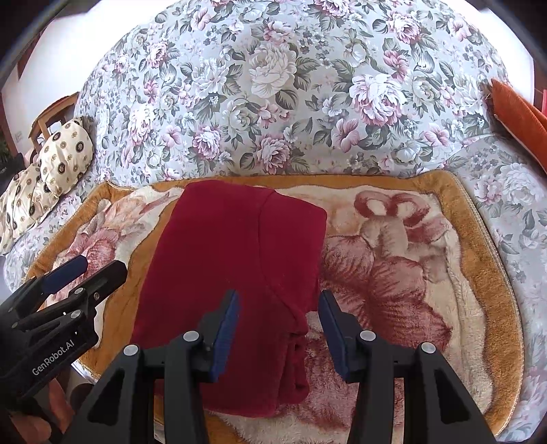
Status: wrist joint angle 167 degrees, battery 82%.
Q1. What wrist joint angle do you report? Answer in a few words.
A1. 167 degrees

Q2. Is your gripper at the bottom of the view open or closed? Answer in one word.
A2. Open

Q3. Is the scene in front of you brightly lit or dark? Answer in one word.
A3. Bright

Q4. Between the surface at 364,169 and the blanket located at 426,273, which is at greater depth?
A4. The surface at 364,169.

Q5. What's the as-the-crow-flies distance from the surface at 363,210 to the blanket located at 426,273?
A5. 5 inches.

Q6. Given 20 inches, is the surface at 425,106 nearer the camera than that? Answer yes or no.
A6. Yes.

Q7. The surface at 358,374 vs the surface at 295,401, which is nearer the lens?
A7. The surface at 358,374.

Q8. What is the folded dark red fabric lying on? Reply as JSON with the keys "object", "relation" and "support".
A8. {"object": "folded dark red fabric", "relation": "on", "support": "tan blanket with a large flower pattern"}

